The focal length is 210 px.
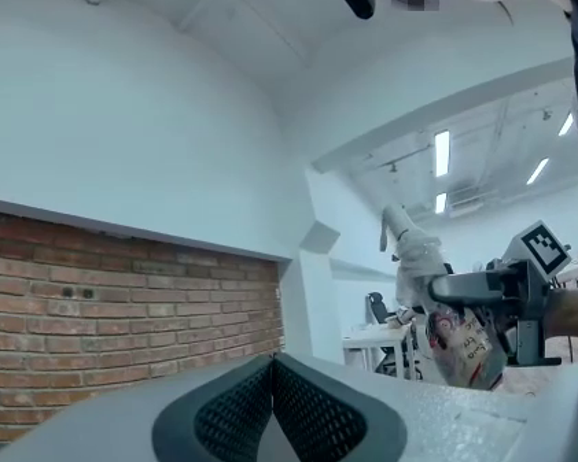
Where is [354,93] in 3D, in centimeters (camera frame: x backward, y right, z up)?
(-145.1, 52.0, 107.2)

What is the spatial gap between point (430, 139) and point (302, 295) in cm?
313.0

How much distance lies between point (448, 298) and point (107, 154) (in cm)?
100.3

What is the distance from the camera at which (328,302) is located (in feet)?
4.747

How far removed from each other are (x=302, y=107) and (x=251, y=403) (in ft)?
6.719

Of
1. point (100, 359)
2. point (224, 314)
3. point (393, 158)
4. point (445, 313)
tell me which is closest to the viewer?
point (445, 313)

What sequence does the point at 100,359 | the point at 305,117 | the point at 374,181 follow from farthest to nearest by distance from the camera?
the point at 374,181 → the point at 305,117 → the point at 100,359

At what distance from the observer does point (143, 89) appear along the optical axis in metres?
0.797

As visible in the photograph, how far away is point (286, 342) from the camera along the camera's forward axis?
1240 mm

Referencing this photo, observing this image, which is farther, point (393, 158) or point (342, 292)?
point (393, 158)

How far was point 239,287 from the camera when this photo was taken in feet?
3.612

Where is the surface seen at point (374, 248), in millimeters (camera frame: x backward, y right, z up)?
(-3328, 1417, -283)

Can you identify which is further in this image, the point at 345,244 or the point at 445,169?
the point at 445,169

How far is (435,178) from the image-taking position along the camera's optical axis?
3699mm

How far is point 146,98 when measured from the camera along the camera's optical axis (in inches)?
31.48

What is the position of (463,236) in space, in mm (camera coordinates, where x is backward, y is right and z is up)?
(-4362, 4321, -58)

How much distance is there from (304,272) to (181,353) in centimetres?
85.1

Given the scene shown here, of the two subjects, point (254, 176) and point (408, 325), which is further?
point (408, 325)

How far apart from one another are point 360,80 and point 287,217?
1254 mm

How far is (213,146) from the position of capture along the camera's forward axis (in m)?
1.082

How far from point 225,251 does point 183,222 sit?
0.282 m

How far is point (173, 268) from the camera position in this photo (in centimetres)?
83.2

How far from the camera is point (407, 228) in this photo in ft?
0.915
